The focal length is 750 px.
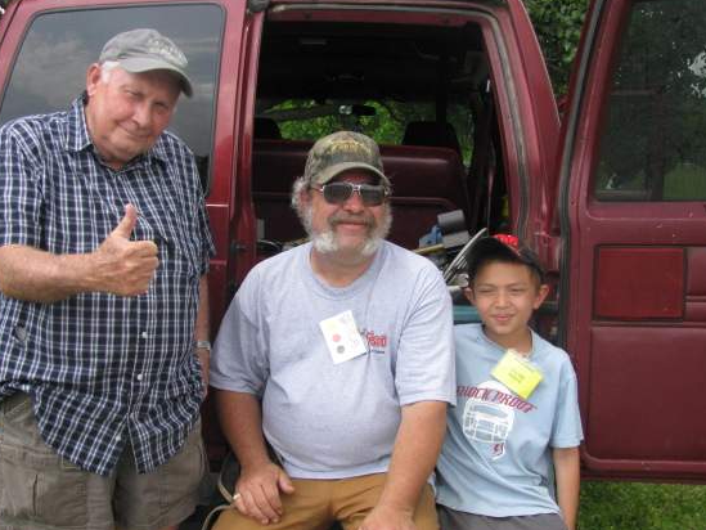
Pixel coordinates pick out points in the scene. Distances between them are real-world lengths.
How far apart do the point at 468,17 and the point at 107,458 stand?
1.79m

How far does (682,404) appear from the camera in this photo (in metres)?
2.14

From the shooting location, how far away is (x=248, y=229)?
241 cm

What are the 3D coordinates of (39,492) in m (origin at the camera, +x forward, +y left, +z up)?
(1.86, 0.78, -0.57)

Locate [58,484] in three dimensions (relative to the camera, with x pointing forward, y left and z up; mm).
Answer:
(1867, 740, -551)

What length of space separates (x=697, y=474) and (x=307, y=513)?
1121mm

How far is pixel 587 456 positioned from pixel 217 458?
3.74ft

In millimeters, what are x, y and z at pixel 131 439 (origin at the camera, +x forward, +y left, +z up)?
(1912, 567, -447)

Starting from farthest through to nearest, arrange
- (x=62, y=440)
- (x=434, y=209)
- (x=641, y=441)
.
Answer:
1. (x=434, y=209)
2. (x=641, y=441)
3. (x=62, y=440)

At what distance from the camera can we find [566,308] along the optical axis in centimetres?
218

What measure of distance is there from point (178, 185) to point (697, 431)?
1.61 metres

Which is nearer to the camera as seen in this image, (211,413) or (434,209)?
(211,413)

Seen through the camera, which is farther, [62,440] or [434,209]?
[434,209]

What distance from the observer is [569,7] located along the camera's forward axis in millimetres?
5350

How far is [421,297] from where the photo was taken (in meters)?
2.17

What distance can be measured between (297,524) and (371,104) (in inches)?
160

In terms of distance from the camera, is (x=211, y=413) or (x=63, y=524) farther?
(x=211, y=413)

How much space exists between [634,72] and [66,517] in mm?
1907

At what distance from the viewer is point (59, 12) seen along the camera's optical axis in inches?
97.1

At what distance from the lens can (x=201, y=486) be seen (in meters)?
2.21

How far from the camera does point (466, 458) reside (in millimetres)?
2181

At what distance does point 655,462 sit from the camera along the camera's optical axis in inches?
85.9

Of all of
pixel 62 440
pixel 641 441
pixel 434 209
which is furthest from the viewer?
pixel 434 209
